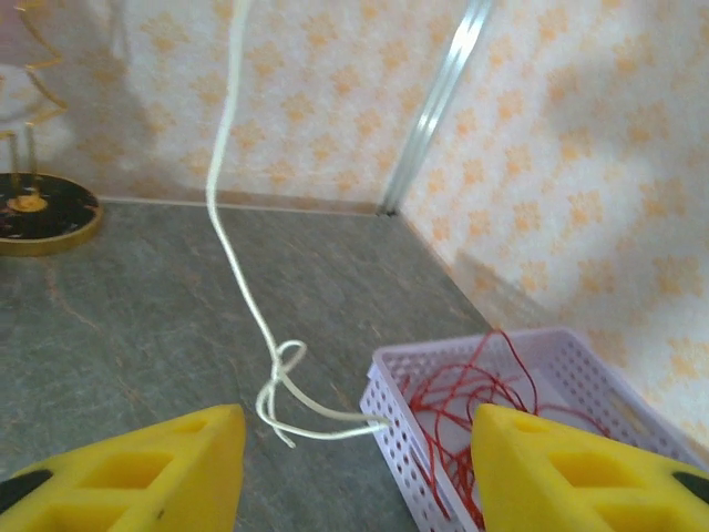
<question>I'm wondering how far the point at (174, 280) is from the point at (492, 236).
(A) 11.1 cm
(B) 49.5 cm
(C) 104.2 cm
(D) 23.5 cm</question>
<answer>(B)</answer>
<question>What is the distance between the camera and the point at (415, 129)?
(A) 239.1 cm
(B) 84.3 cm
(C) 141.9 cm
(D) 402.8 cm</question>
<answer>(B)</answer>
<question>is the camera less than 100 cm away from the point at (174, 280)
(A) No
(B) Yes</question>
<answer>(B)</answer>
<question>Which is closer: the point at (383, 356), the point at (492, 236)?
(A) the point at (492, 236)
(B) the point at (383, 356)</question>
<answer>(B)</answer>
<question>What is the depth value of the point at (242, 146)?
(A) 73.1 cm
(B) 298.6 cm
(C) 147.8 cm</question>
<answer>(A)</answer>
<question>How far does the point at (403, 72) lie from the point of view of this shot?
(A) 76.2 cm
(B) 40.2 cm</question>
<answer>(A)</answer>
